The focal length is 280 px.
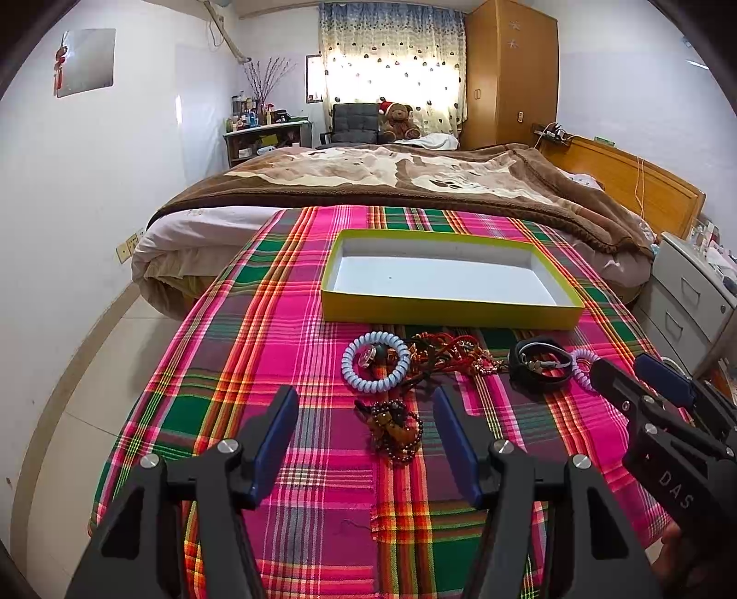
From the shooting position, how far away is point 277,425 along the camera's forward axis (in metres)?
0.089

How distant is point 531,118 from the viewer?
1482 millimetres

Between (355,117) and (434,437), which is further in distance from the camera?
(355,117)

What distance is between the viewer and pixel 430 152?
1.669 metres

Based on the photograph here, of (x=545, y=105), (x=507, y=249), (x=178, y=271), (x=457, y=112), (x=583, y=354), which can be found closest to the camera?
(x=583, y=354)

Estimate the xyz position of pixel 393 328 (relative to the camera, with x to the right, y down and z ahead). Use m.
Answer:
(0.028, 0.010, 0.265)

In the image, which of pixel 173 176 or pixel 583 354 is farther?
pixel 173 176

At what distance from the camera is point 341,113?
2.125 meters

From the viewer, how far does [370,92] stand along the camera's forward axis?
2.069m

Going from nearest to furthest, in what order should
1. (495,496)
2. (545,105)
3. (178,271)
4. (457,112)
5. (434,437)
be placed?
(495,496) < (434,437) < (178,271) < (545,105) < (457,112)

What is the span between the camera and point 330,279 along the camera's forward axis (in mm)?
299

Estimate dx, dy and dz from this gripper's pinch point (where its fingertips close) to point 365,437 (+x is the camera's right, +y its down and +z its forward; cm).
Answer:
(0.1, 4.7, 5.0)

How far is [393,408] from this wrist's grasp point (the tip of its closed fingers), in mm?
53

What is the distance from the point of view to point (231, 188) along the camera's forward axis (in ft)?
2.311

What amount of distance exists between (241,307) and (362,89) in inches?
109.36

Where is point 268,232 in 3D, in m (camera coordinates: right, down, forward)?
(-0.158, -0.140, 0.436)

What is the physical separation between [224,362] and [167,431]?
8.2 centimetres

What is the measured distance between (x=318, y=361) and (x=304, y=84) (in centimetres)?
292.3

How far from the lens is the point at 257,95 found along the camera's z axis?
77.74 inches

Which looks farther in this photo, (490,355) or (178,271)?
(178,271)

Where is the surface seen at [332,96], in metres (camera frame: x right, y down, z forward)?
(-0.304, -2.105, 2.099)

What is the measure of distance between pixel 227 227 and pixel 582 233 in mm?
960

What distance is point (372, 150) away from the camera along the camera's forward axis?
1.536m

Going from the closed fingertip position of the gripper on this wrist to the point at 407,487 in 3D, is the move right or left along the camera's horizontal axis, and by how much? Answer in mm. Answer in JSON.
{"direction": "right", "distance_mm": 27}

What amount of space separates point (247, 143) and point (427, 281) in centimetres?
268.8

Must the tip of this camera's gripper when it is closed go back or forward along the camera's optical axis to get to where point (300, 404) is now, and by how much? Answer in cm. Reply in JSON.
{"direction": "forward", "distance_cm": 7.0}

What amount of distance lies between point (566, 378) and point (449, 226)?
1.127 feet
